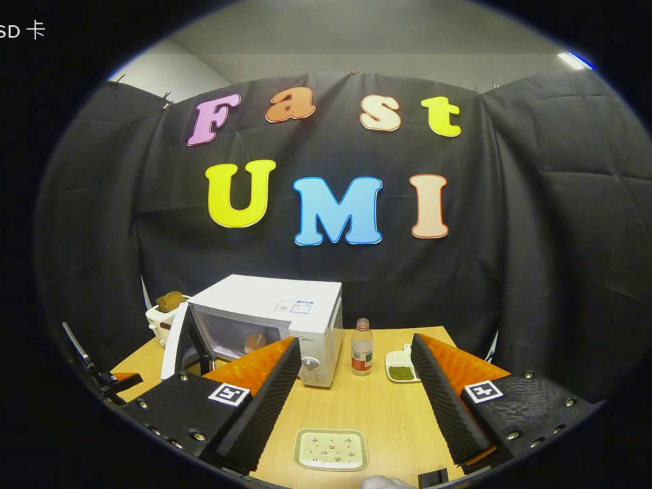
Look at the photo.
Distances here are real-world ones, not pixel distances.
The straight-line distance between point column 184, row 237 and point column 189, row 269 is 17 centimeters.
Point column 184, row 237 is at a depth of 87 centimeters.
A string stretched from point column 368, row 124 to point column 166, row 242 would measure 110 centimeters.
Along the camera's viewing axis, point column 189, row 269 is 89 centimeters out.
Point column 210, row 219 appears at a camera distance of 87 centimeters.
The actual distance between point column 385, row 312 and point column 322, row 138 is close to 87 centimeters.
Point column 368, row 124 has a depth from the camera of 79 centimeters.
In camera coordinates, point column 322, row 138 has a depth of 81 centimeters.
